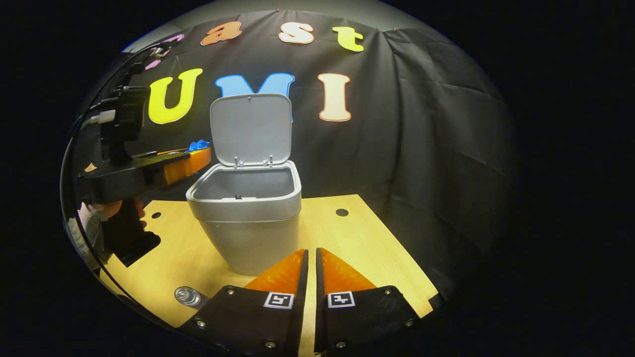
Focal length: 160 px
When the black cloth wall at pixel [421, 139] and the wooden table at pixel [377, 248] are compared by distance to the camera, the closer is the wooden table.
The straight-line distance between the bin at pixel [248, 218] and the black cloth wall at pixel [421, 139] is 877 mm.
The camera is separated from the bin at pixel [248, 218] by 229 mm.
